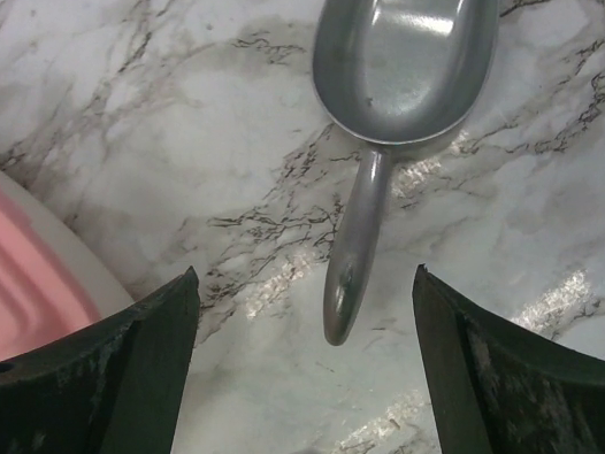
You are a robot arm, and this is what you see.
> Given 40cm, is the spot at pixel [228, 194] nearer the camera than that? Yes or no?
yes
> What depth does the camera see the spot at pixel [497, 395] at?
approx. 8cm
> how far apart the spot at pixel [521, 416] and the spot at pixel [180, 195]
approx. 23cm
